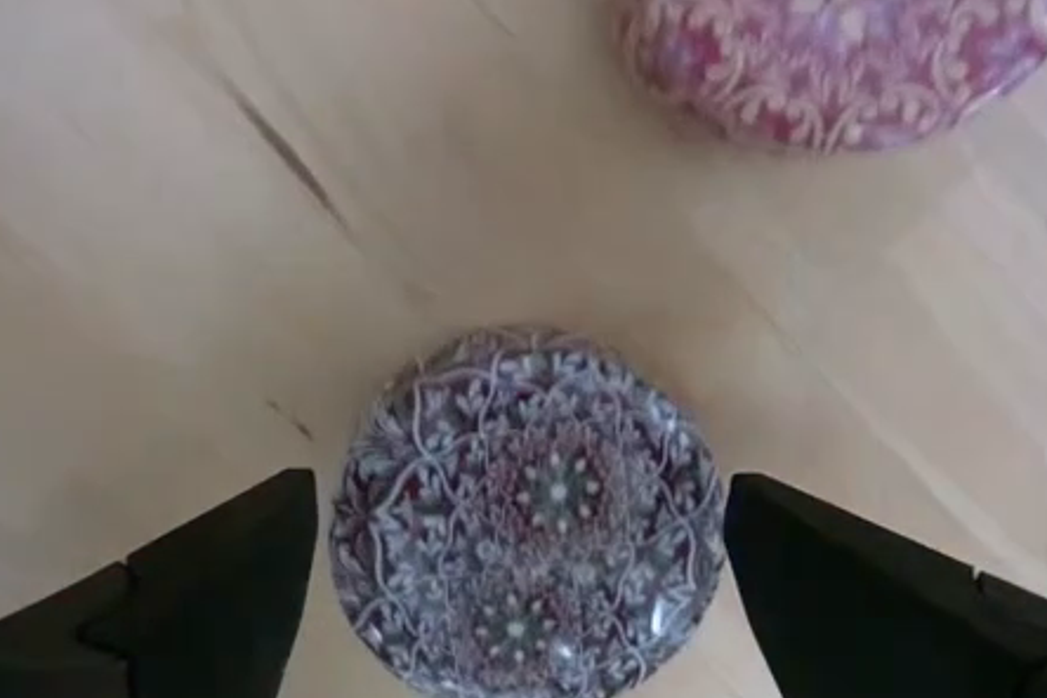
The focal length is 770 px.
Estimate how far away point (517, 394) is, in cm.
11.7
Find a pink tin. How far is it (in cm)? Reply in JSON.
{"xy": [852, 34], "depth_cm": 10.2}
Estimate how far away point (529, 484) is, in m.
0.12
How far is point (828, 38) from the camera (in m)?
0.10
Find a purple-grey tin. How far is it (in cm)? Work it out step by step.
Location: (531, 517)
Edges: (361, 431), (693, 630)
Span in pixels = sqrt((693 - 361)^2 + (630 - 431)^2) = 387 px
Real span ≈ 6.3 cm
Depth = focal length * real span / span in pixels = 770 * 6.3 / 387 = 12.5 cm
